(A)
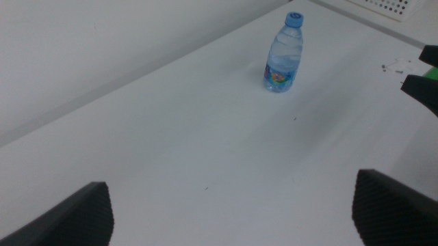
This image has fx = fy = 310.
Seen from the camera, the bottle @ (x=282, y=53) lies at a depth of 59 cm.
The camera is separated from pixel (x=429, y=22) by 89 cm.
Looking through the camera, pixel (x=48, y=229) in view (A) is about 8 cm away.
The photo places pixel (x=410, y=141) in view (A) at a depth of 59 cm.
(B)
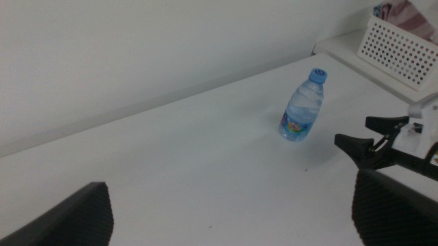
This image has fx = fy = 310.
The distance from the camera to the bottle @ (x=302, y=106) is 61 cm.
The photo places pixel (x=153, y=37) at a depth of 65 cm.
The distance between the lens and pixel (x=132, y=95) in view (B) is 71 cm.
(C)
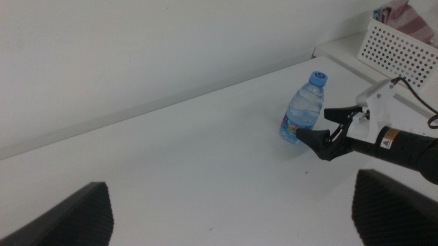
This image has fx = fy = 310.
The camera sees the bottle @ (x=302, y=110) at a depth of 62 cm.
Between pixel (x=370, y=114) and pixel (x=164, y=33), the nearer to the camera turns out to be pixel (x=370, y=114).
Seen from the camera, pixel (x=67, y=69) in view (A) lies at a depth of 61 cm.
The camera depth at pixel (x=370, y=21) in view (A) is 88 cm.
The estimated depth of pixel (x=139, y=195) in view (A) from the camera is 50 cm.
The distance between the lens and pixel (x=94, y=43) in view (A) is 62 cm.
